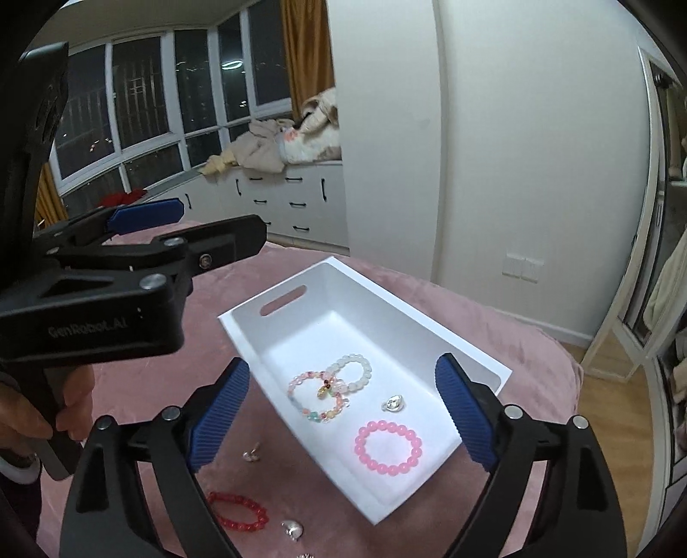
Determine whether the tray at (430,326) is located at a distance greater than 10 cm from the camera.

yes

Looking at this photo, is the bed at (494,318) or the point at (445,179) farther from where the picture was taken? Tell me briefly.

Looks like the point at (445,179).

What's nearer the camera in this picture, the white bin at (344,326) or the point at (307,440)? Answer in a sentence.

The point at (307,440) sits closer.

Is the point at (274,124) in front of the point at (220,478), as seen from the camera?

no

